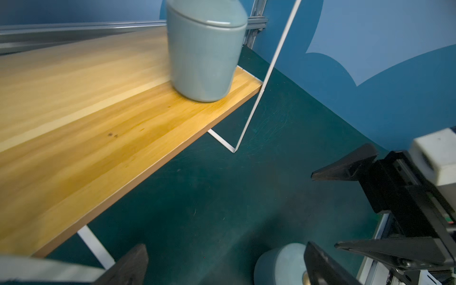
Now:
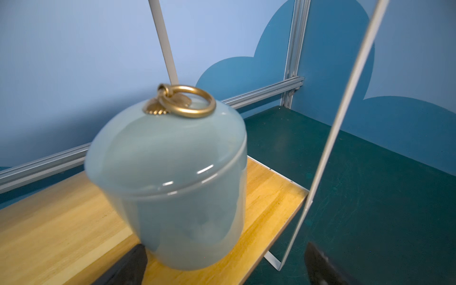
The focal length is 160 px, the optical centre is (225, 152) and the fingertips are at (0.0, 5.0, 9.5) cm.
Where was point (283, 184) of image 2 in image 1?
[250, 77]
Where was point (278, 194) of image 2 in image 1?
[247, 81]
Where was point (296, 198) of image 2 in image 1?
[256, 85]
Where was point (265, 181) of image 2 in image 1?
[240, 74]
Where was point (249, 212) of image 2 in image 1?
[232, 85]
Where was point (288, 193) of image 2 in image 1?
[252, 81]
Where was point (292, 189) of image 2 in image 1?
[254, 80]
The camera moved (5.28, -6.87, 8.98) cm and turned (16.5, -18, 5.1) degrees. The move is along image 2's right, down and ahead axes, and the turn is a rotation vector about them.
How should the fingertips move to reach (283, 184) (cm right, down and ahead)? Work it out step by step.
Match in image 1: (250, 77)
Lens distortion: small, but non-square pixels can throw off triangulation
Depth ≈ 14.6 cm
Right of the camera ≈ 5.3 cm
Down from the camera ≈ 2.7 cm
From the fingertips = (right, down, depth) − fingertips = (5.3, 2.7, 14.6) − (0.0, 5.0, 9.5) = (5.3, -2.3, 5.1) cm
Between the fingers? no
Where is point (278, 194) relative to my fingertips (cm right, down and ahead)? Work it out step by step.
Match in image 1: (247, 81)
Lens distortion: small, but non-square pixels can throw off triangulation
Depth ≈ 13.9 cm
Right of the camera ≈ 4.6 cm
Down from the camera ≈ 3.4 cm
From the fingertips = (right, down, depth) − fingertips = (4.6, 3.4, 13.9) − (0.0, 5.0, 9.5) = (4.6, -1.6, 4.4) cm
Between the fingers? no
